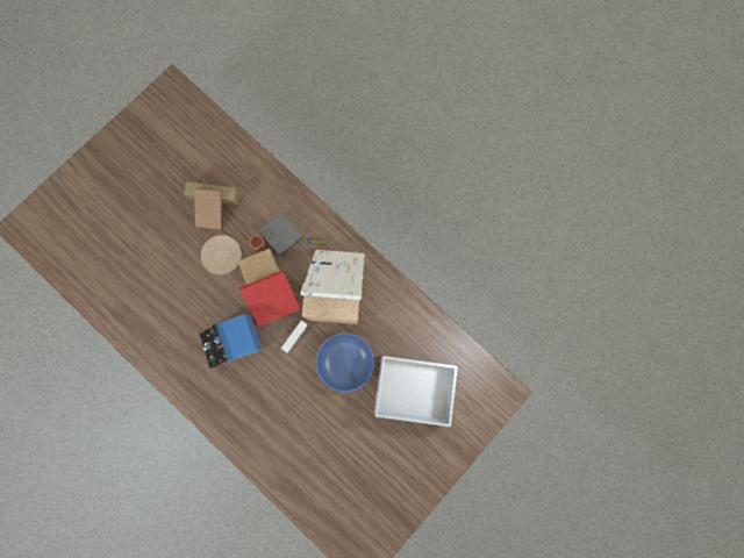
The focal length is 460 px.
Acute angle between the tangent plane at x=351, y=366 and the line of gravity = 89 degrees
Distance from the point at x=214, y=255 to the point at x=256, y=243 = 0.112 meters
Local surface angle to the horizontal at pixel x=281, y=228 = 0 degrees
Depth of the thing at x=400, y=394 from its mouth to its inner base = 0.076 meters
